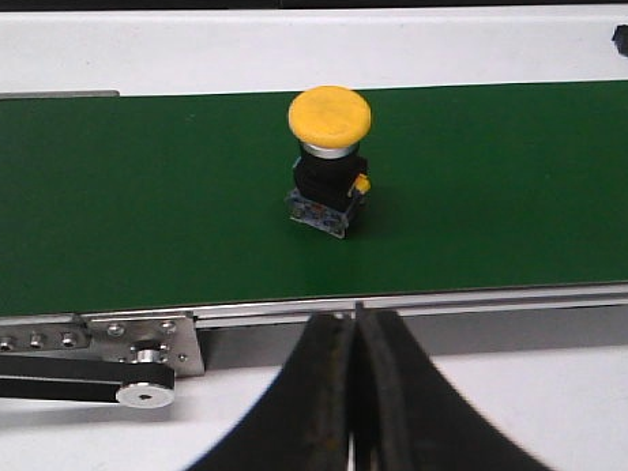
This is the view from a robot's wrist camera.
**How long would a straight line from pixel <217, 400> to pixel <284, 445> be?
A) 310mm
B) 185mm**
A

**Would you say pixel <292, 72> sits under 1000mm away from the camera?
A) No
B) Yes**
B

**Which is the more distant of pixel <292, 19> and pixel <217, 400>?
A) pixel <217, 400>
B) pixel <292, 19>**
B

**Can you tell if pixel <484, 70> is closer to the camera than pixel <318, 385>?
A) No
B) Yes**
A

**Depth estimate for pixel <612, 309>, please.
A) 762mm
B) 404mm**
B

**From this vantage point, how far off is pixel <284, 445>?
A) 76mm
B) 147mm
C) 39mm
D) 20mm**
A

**Taking depth into account, what's the distance between pixel <292, 19> and pixel <484, 70>?
A) 259mm
B) 110mm
C) 169mm**
C

**Can you estimate how far pixel <292, 72> is from pixel <318, 385>?
A) 461mm
B) 949mm**
A

